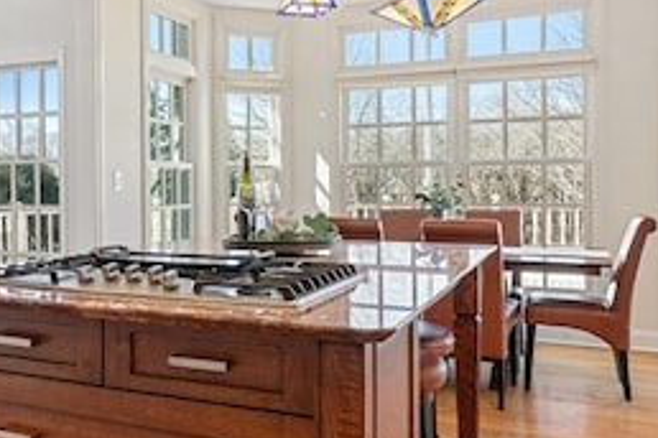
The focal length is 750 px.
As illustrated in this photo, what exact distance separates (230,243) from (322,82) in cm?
376

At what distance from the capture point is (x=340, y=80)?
6297 millimetres

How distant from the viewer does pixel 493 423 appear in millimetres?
3782

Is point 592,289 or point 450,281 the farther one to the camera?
point 592,289

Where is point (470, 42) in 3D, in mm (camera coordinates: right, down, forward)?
(1054, -1367, 5995)

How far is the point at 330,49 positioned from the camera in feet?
20.7

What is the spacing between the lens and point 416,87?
6169mm

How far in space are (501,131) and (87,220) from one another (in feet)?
10.5

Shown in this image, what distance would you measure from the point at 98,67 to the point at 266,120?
6.59ft

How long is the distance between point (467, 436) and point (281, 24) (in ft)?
13.6

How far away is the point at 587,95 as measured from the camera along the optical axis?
5.78m

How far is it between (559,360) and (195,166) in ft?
9.90

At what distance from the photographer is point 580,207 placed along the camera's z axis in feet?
19.2

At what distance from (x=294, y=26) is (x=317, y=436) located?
5252 mm

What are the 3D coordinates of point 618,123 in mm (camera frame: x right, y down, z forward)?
(2011, -679, 5659)

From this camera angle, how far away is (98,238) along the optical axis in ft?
15.2

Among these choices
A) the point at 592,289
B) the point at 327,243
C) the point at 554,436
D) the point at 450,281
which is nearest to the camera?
the point at 450,281

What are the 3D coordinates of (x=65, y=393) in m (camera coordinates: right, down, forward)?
(-0.62, 0.41, 1.69)

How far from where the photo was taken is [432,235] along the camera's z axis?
3.87 meters

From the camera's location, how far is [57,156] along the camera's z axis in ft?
16.6

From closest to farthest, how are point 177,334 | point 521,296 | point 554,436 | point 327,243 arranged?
point 177,334, point 327,243, point 554,436, point 521,296

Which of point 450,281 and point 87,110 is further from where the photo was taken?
point 87,110
